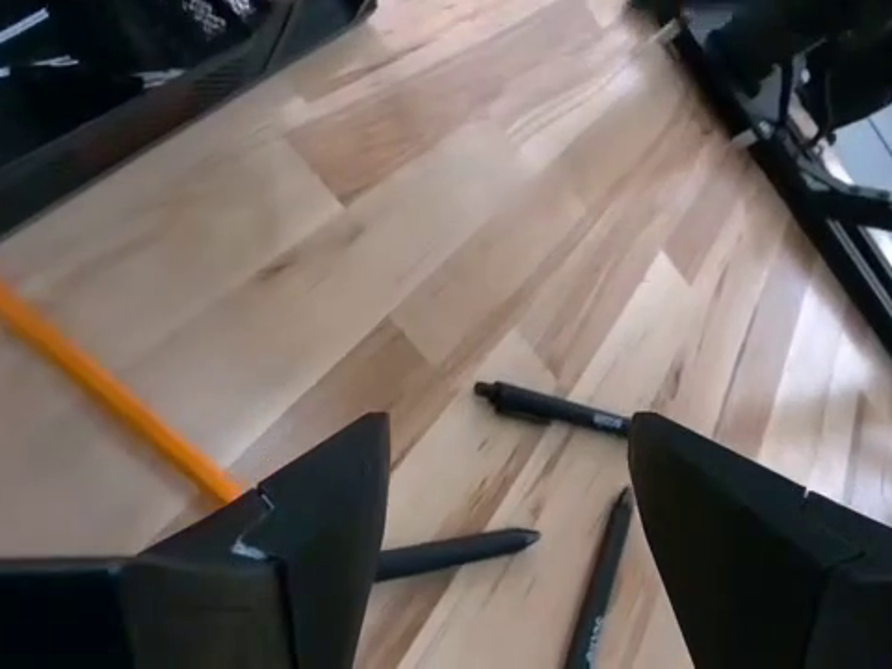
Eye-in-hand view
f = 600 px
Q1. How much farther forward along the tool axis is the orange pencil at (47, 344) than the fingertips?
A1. 2.5 inches

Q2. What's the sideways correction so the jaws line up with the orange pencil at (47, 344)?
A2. left 5.2 inches

